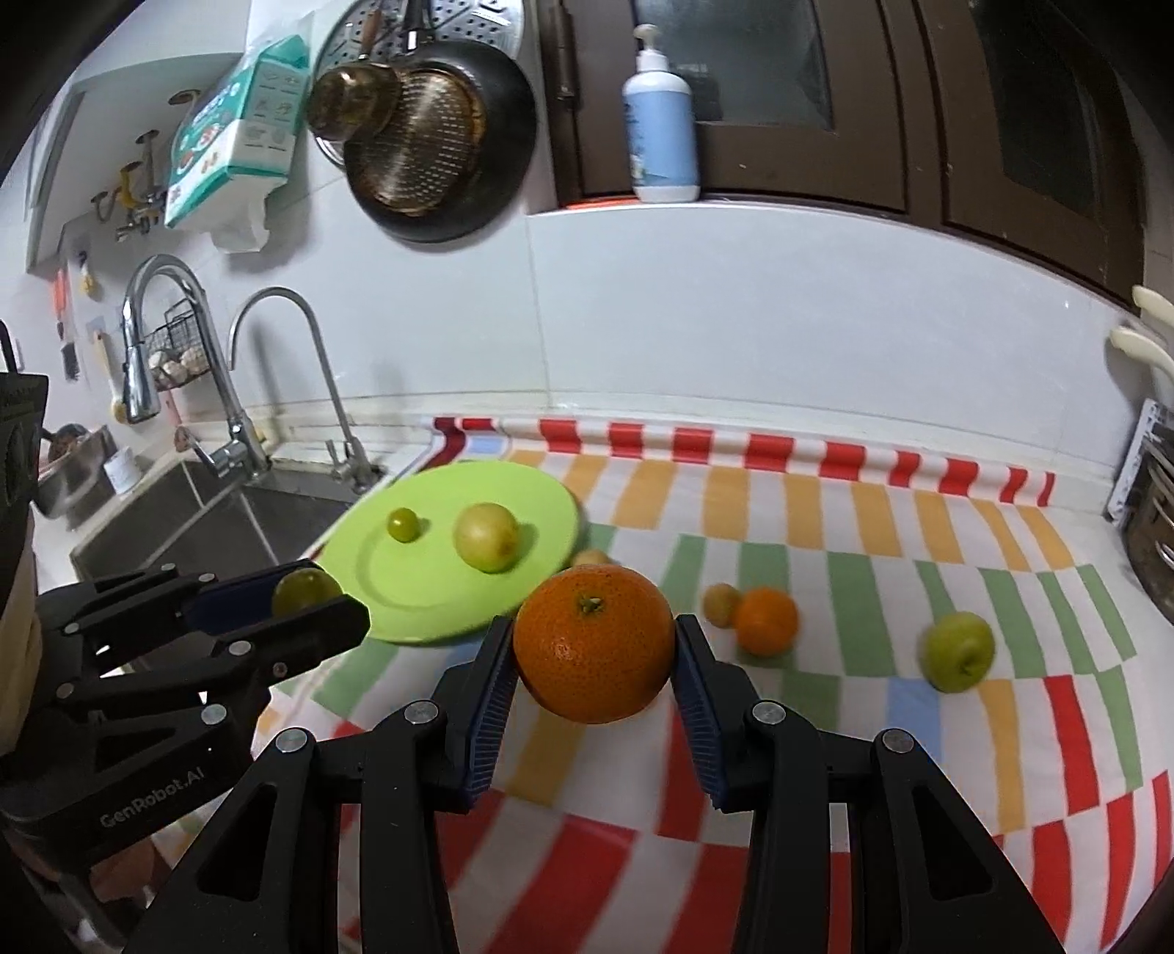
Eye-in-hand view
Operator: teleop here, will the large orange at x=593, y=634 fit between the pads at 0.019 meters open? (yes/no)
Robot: no
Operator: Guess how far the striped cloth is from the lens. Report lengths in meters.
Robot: approximately 0.171 meters
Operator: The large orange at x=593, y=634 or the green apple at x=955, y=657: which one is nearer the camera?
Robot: the large orange
